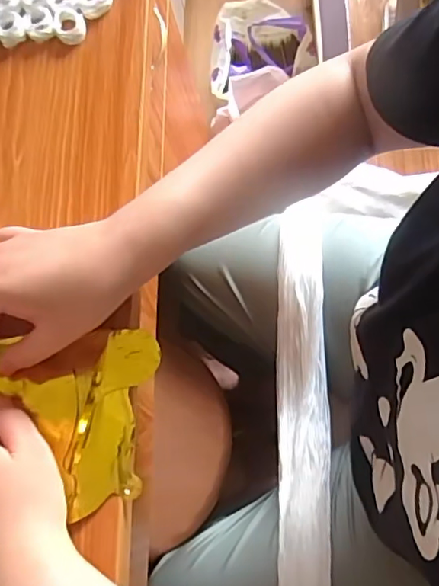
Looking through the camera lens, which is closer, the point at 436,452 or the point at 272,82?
the point at 436,452

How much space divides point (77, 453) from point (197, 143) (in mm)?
738

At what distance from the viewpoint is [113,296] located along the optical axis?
38.9 centimetres

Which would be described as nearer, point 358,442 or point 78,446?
point 78,446

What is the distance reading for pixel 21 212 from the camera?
471mm

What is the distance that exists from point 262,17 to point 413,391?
1.045m

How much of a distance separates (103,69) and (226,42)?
71.9 centimetres

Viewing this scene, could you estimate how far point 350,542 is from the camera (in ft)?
1.758

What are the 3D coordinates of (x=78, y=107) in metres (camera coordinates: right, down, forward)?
(-0.117, -0.160, 0.485)

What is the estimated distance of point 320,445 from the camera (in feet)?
1.926

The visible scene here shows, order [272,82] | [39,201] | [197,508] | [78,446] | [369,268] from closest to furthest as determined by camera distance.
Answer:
[78,446] → [39,201] → [369,268] → [197,508] → [272,82]

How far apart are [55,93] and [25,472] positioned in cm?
30.6

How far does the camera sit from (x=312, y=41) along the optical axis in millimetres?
1106

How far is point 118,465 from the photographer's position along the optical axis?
39.9 centimetres

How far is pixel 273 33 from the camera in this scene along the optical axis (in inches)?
45.94

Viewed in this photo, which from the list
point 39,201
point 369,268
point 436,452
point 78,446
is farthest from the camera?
point 369,268

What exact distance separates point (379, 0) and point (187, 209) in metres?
0.706

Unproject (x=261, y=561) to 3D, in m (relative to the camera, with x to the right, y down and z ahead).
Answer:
(0.046, 0.272, 0.572)

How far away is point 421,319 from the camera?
0.307m

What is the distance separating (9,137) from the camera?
485mm

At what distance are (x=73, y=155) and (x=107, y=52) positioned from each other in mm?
103

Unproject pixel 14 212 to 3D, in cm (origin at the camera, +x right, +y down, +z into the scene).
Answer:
(-16.2, -6.6, 47.2)

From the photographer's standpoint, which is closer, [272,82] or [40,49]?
[40,49]
